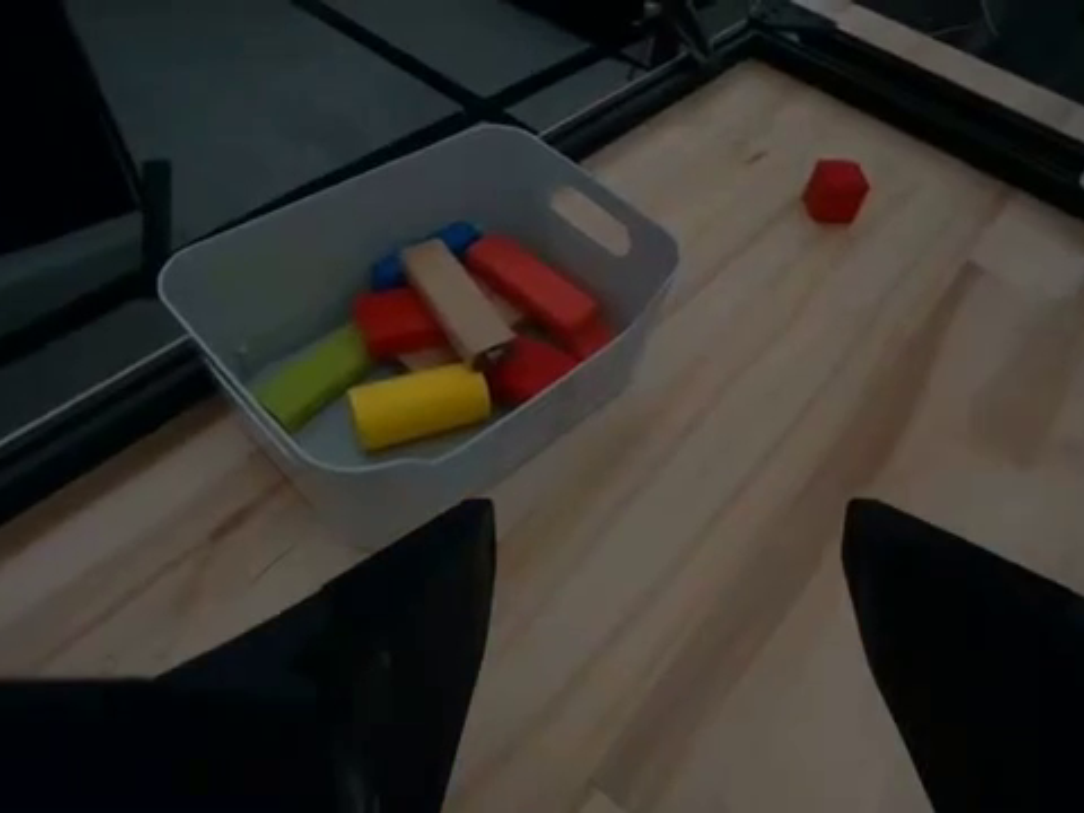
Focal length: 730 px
- Would you mind estimating how wide the lone red cube is?
(A) 2.6 inches (B) 1.6 inches
- (B)
- What's the distance from my viewpoint to the bin?
(A) 22.7 inches (B) 14.4 inches
- (B)
